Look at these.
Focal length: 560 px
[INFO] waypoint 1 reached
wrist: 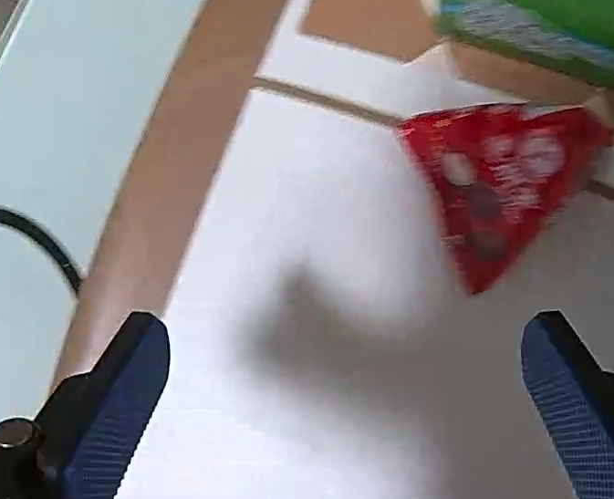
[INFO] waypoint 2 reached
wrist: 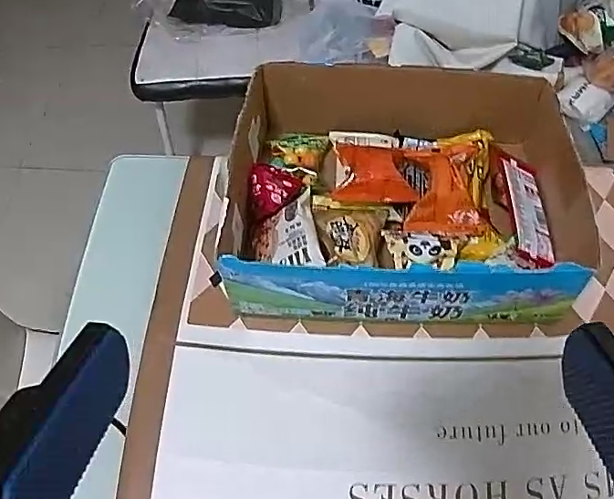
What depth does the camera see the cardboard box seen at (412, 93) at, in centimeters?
around 61.3 cm
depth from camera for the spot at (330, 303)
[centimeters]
around 51.9 cm
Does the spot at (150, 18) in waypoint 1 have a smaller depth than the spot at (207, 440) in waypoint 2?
yep
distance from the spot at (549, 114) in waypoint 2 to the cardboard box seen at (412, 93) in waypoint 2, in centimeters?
around 16.1 cm
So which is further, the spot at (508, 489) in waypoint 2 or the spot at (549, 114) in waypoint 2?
the spot at (549, 114) in waypoint 2
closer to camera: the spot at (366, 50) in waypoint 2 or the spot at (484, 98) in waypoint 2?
the spot at (484, 98) in waypoint 2
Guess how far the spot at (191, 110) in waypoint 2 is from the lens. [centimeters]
around 173.3 cm
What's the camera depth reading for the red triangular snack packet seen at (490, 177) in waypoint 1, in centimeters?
around 16.5 cm
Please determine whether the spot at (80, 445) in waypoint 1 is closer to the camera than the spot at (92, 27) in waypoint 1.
yep
